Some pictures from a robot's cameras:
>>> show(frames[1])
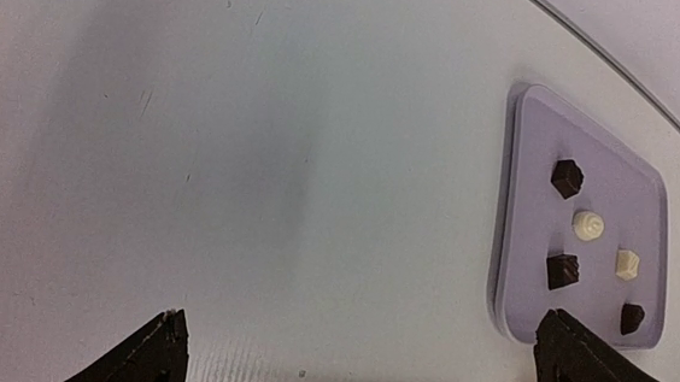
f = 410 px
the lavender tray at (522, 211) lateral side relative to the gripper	right
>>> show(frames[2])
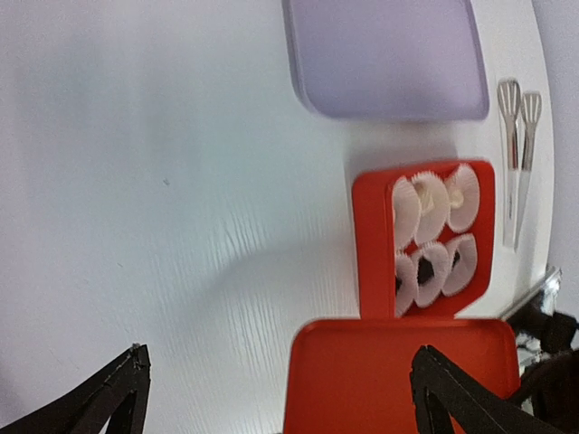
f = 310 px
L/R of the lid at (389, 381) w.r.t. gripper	right
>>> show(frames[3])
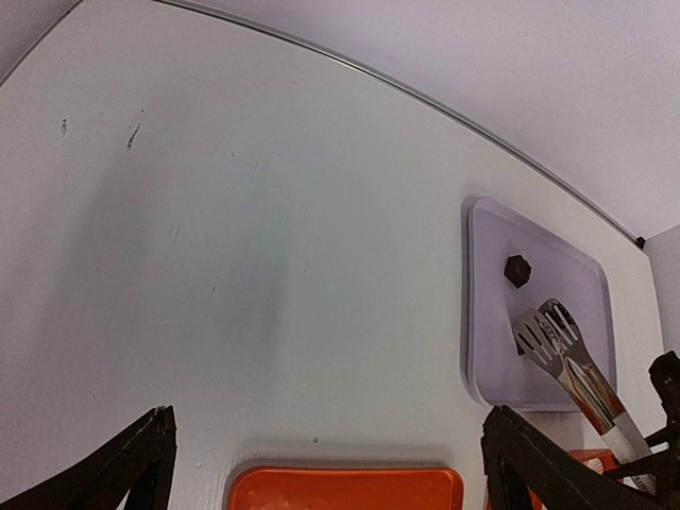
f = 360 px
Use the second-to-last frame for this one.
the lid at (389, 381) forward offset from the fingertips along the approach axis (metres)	0.05
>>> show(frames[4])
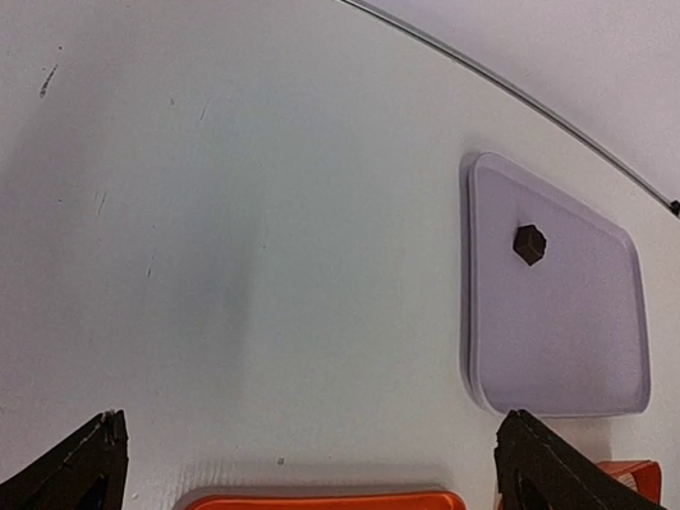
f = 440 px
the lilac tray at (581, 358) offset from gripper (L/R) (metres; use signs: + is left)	-0.25
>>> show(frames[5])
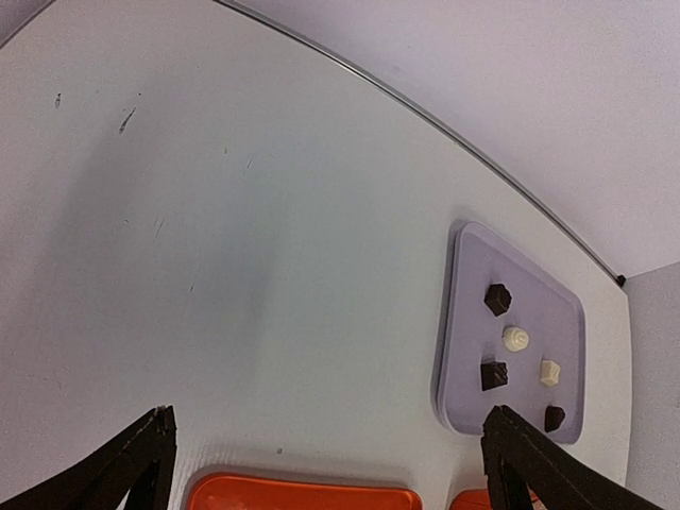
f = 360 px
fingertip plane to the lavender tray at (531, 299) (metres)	0.28
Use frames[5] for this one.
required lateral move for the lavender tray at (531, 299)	right
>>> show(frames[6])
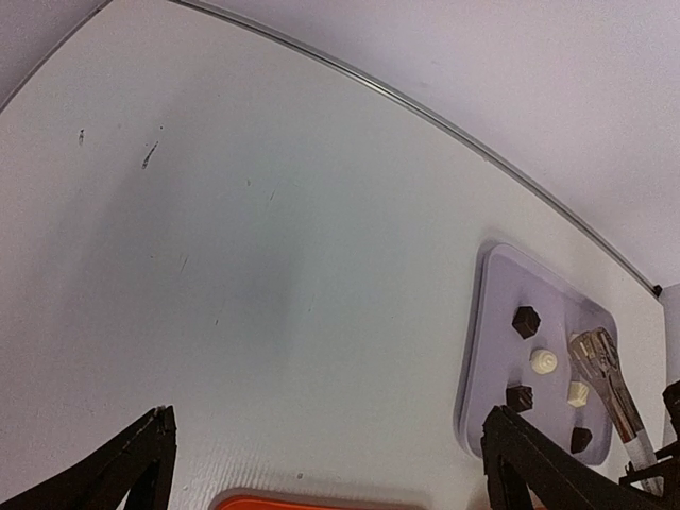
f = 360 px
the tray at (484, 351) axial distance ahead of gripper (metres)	0.18
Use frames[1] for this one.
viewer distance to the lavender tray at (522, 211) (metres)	0.30
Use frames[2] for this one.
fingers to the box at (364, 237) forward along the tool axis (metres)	0.20
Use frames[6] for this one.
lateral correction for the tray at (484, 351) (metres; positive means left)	-0.14
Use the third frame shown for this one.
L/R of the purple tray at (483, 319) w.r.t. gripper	right
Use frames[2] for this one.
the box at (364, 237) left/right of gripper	right
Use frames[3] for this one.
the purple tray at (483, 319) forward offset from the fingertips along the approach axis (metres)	0.20
